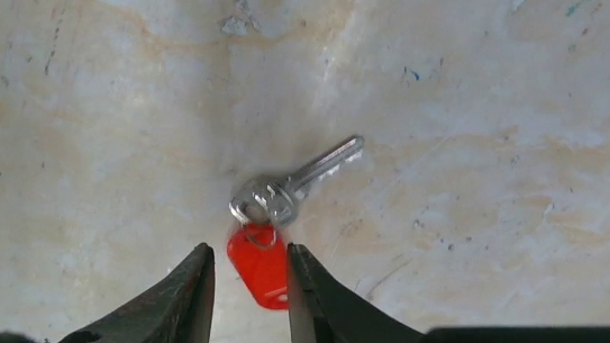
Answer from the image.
how far forward must the claw go to be level with the red tag at (257, 249)
(in centimeters) 1.3 centimetres
Does the ray from the fingers go within 0.9 centimetres of the red tag at (257, 249)? True or false? false
